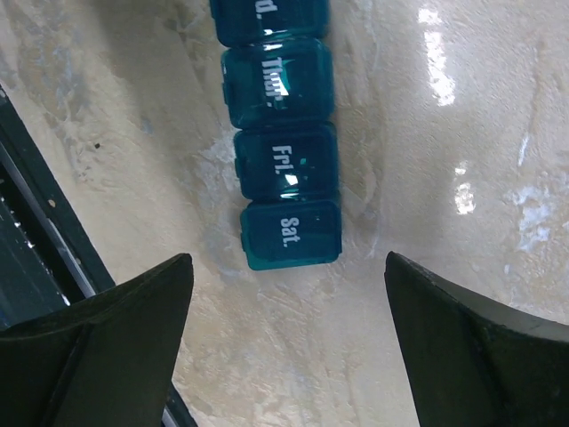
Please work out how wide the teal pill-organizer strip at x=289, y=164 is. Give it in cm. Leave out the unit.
2.8

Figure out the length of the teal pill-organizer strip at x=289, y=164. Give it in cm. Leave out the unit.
4.1

